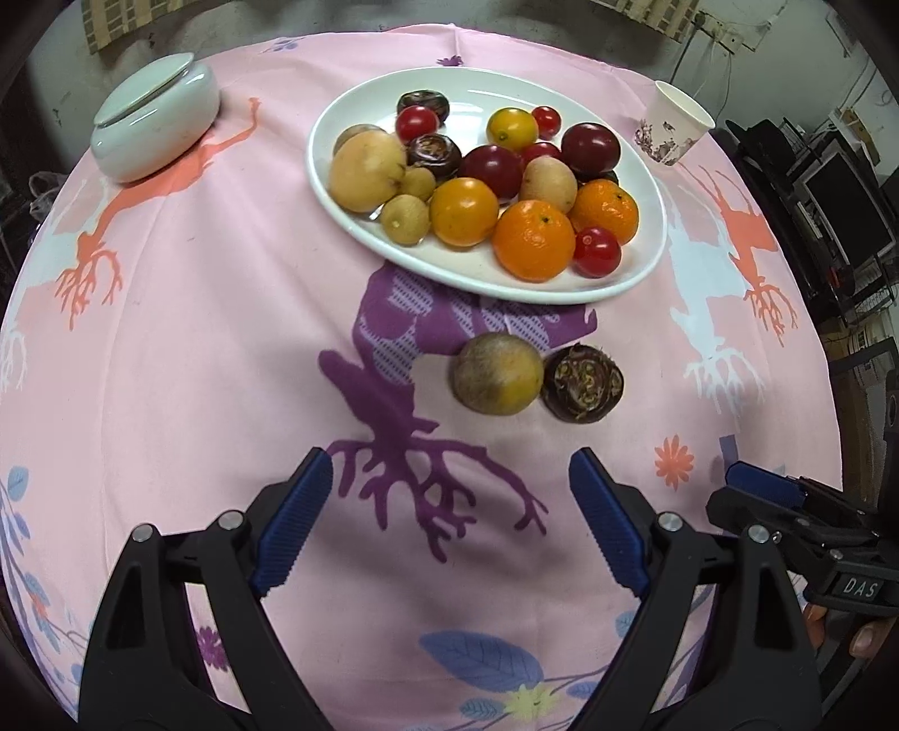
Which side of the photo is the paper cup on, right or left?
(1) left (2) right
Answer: (2)
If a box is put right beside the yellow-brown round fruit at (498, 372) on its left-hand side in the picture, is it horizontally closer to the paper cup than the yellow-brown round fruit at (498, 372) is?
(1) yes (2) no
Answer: (2)
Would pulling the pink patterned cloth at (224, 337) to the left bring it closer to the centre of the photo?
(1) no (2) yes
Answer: (1)
